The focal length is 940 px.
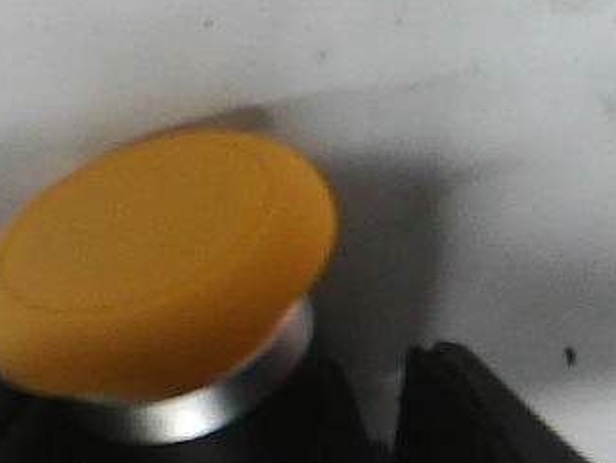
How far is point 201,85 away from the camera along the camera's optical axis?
0.351ft

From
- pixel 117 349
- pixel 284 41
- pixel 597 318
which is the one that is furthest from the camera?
pixel 597 318

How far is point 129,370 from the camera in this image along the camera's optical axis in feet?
0.284

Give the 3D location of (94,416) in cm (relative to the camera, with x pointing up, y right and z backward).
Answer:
(-1.9, -2.3, -9.9)

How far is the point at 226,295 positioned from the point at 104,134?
30 mm

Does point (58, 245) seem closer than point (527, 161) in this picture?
Yes

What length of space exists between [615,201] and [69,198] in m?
0.070

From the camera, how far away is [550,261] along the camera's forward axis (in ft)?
0.417

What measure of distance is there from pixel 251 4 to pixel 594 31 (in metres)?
0.041

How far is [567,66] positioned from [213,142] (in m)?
0.044

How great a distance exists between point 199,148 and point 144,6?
0.017 meters

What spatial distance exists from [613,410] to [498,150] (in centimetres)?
4.8

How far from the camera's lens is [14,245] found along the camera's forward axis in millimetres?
96

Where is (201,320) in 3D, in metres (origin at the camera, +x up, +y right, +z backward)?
(-0.008, -0.010, -0.088)

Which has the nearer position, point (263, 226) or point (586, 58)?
point (263, 226)

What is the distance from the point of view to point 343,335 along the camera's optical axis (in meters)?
0.127

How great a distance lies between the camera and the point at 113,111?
0.350ft

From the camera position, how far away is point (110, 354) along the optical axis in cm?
8.6

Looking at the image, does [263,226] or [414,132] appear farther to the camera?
[414,132]

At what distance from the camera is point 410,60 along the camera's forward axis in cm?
11.0

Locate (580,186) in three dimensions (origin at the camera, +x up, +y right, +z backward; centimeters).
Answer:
(0.6, 3.5, -12.2)

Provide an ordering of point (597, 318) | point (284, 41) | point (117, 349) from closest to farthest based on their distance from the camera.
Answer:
point (117, 349)
point (284, 41)
point (597, 318)

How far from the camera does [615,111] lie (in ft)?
0.388
